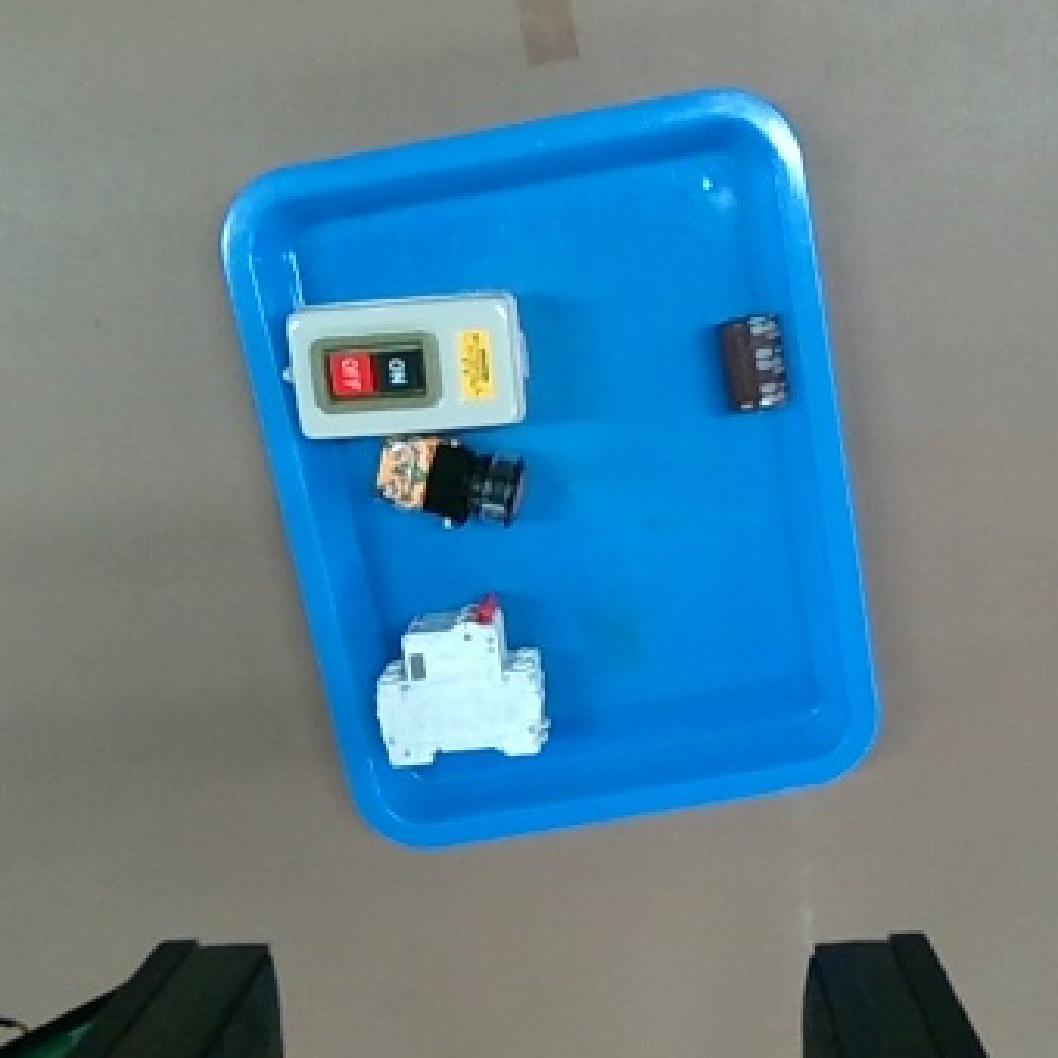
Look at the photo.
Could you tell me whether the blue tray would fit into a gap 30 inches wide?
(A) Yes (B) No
(A)
